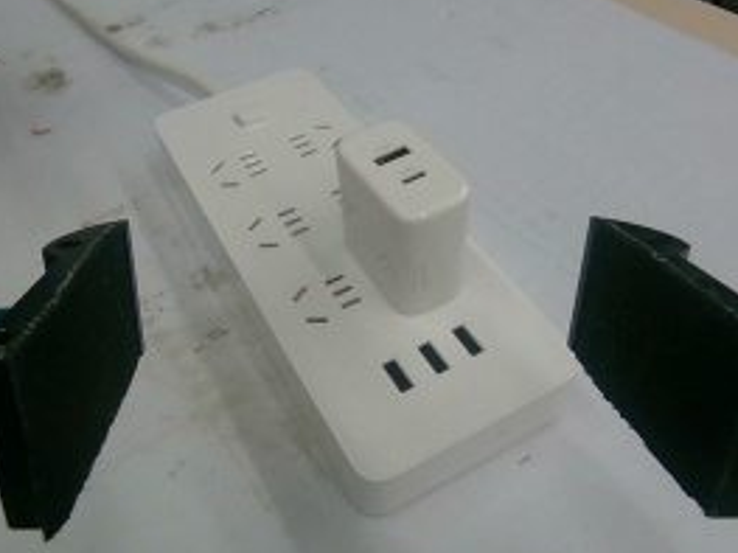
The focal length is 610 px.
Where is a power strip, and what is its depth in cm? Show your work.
Pixel: (430, 383)
Endpoints: (261, 321), (462, 216)
Size in pixels = sqrt((462 - 261)**2 + (321 - 216)**2) = 227 px
Real size ~ 7.9 cm
Distance from the camera = focal length * real size / size in pixels = 610 * 7.9 / 227 = 21.2 cm
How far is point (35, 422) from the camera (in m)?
0.077
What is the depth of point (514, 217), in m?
0.280
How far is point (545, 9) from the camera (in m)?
0.394
